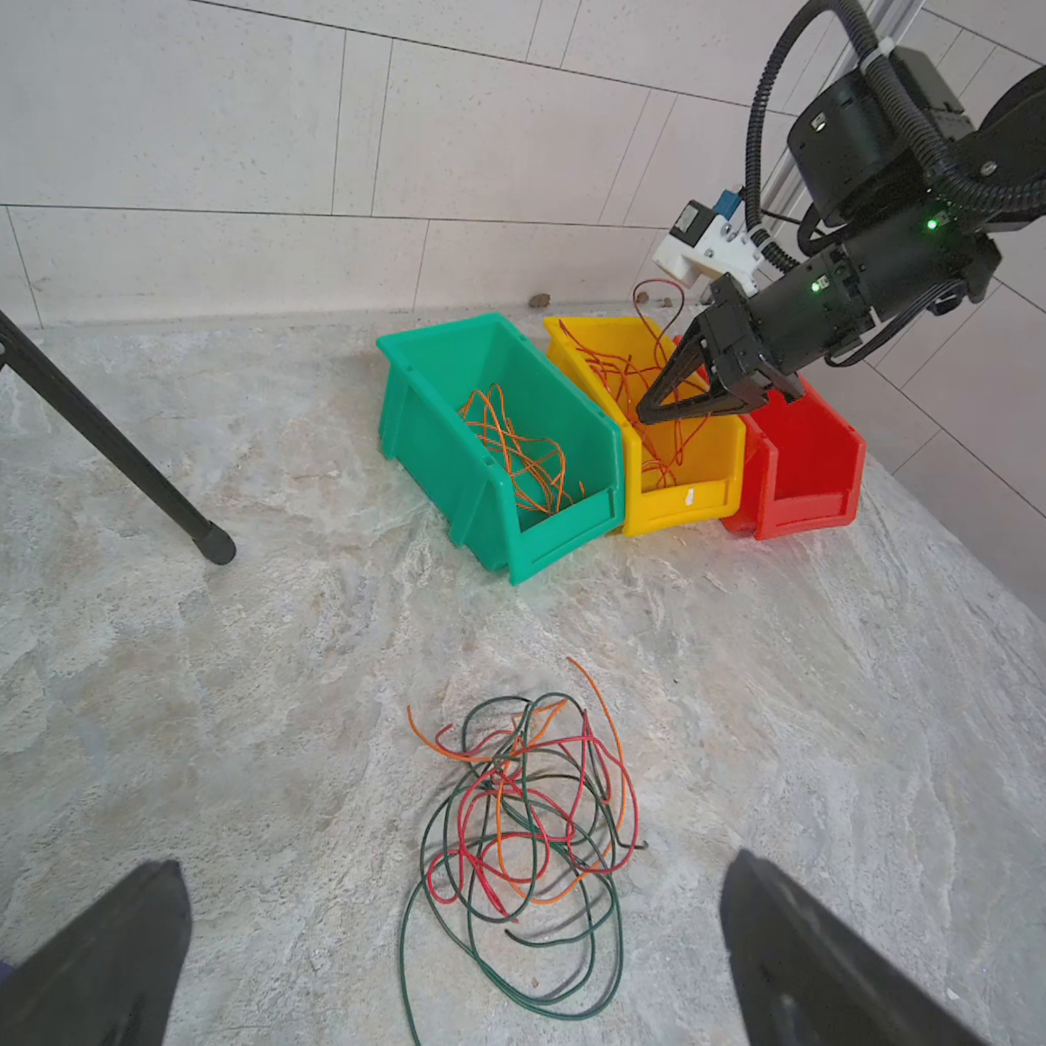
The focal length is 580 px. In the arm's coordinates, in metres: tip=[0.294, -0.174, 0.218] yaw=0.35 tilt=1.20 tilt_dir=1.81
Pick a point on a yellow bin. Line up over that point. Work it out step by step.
Yellow bin: pixel (694, 492)
Where the gripper would land: (335, 1011)
Gap right in the image ≈ 0.230 m
Gap up in the image ≈ 0.300 m
Image right, in the arm's axes = (cos(yaw), sin(yaw)) = (cos(0.35), sin(0.35)) = (0.939, 0.343)
Image up, in the arm's axes = (-sin(yaw), cos(yaw)) = (-0.343, 0.939)
Move = gap right * image right + gap up * image up = 0.230 * (0.939, 0.343) + 0.300 * (-0.343, 0.939) = (0.113, 0.361) m
Target = tip + move = (0.294, -0.174) + (0.113, 0.361) = (0.407, 0.187) m
Distance to move = sqrt(0.113^2 + 0.361^2) = 0.378 m
Lined up to begin with (within 0.02 m)? 0.378 >= 0.02, so no
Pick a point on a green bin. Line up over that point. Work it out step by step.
Green bin: pixel (473, 354)
Where the gripper would land: (335, 1011)
Gap right in the image ≈ 0.052 m
Gap up in the image ≈ 0.394 m
Image right, in the arm's axes = (cos(yaw), sin(yaw)) = (cos(0.35), sin(0.35)) = (0.939, 0.343)
Image up, in the arm's axes = (-sin(yaw), cos(yaw)) = (-0.343, 0.939)
Move = gap right * image right + gap up * image up = 0.052 * (0.939, 0.343) + 0.394 * (-0.343, 0.939) = (-0.086, 0.388) m
Target = tip + move = (0.294, -0.174) + (-0.086, 0.388) = (0.208, 0.214) m
Distance to move = sqrt((-0.086)^2 + 0.388^2) = 0.397 m
Lined up to begin with (within 0.02 m)? 0.397 >= 0.02, so no
